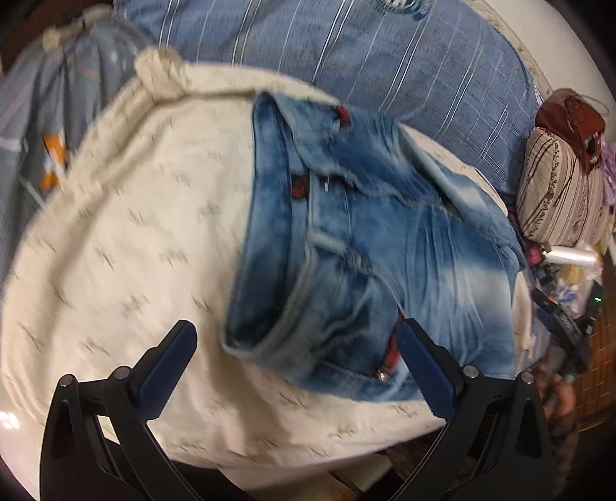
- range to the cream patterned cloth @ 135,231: 142 millimetres
